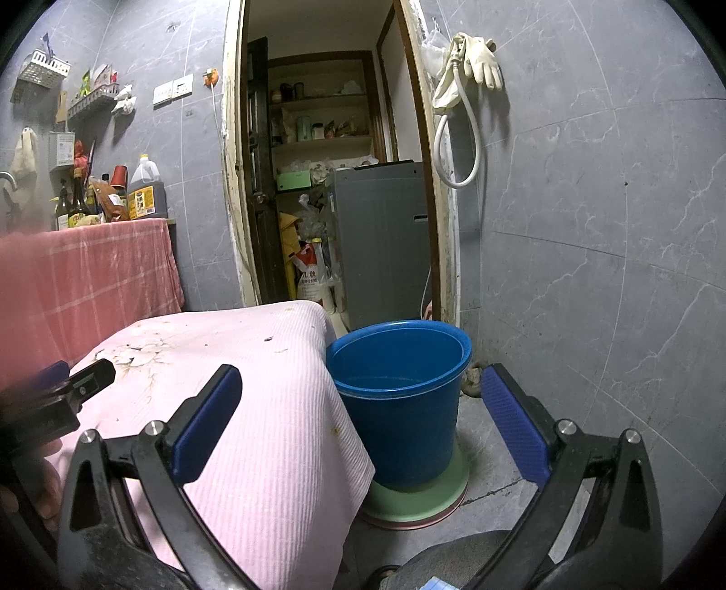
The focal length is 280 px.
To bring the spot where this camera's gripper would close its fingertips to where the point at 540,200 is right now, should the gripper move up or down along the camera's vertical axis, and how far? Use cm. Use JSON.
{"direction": "up", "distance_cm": 26.4}

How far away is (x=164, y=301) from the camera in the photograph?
67.7cm

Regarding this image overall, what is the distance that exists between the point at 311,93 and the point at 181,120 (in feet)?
5.04

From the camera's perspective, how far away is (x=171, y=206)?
0.77 meters

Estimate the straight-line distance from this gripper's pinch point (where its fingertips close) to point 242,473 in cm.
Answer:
13.7

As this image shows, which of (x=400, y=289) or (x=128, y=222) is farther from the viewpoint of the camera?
(x=400, y=289)

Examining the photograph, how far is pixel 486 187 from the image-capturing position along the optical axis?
0.83m

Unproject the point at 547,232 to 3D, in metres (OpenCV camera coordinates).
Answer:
(0.485, -0.143, 0.582)

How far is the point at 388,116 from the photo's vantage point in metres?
1.80

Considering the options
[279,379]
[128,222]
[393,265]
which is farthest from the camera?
[393,265]

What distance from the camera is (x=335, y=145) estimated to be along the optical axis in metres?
1.99

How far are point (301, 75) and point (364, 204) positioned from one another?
5.159 ft

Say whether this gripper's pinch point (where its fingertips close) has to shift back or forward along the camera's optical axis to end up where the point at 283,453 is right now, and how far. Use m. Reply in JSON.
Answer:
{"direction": "forward", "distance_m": 0.062}

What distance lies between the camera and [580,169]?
420 millimetres

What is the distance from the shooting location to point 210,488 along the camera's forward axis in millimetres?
140

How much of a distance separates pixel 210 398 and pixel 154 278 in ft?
2.51

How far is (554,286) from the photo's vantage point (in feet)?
1.91

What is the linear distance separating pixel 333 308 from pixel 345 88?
175.9 centimetres

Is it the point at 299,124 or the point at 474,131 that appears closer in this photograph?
the point at 474,131

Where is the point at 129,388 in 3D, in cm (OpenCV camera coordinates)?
(-27.2, 12.0, 23.3)

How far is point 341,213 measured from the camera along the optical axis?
1218 mm

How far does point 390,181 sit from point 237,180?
2.323 feet

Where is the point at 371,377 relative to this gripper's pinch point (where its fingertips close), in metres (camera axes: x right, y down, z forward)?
(0.029, 0.163, 0.469)

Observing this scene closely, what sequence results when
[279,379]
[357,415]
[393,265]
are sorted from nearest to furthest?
1. [279,379]
2. [357,415]
3. [393,265]

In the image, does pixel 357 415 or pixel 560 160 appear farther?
pixel 560 160

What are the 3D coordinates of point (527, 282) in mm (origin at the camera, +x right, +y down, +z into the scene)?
(489, -17, 699)

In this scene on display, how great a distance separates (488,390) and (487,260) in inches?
36.07
